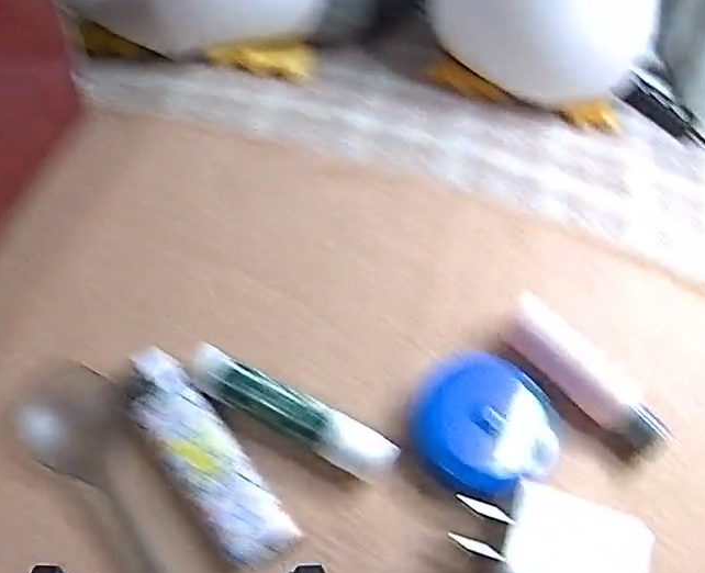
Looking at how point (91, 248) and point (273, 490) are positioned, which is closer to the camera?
point (273, 490)

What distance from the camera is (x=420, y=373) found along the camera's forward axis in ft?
0.82

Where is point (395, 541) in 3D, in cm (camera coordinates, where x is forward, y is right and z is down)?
(21.1, 1.7, 8.2)

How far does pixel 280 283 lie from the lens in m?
0.27

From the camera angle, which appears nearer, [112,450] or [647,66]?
[112,450]

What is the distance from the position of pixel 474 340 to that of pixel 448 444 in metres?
0.06

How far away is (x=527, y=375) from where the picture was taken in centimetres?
25.5

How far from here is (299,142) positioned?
32.7 cm

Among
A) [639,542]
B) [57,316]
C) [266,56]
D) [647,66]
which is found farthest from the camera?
[647,66]

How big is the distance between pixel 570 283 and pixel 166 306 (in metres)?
0.17

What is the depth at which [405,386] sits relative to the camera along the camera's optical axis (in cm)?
24.7

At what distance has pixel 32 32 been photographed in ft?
0.86

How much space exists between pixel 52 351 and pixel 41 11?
0.512ft

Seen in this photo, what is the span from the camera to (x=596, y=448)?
24.0 cm

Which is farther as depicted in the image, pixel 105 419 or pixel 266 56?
pixel 266 56

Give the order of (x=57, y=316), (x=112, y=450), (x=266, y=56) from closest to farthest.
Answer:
(x=112, y=450) → (x=57, y=316) → (x=266, y=56)

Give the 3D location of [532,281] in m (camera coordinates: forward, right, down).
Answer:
(0.285, 0.078, -0.004)

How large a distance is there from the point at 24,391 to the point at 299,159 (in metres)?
0.16

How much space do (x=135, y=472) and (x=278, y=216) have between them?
0.13m

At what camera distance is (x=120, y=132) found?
324mm

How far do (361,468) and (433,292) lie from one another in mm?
87

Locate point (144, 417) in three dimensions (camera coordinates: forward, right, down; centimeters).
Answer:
(21.9, -7.0, 4.4)

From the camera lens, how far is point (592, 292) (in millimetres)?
286
